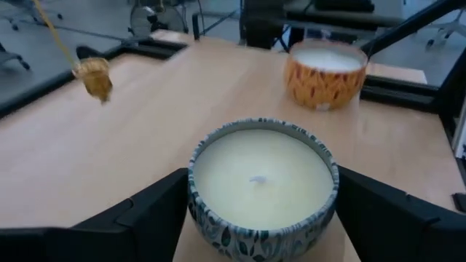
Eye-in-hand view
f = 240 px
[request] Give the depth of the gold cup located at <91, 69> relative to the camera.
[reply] About 23.0cm from the camera.
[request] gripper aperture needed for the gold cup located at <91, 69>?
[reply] Maybe 2.8cm.
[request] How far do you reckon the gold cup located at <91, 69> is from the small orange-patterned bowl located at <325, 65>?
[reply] Best guess: 21.7cm.
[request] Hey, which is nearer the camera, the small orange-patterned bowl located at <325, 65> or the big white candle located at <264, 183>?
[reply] I'd say the big white candle.
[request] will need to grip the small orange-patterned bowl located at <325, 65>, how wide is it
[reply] 6.1cm or so.
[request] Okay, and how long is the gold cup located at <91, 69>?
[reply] Maybe 4.3cm.
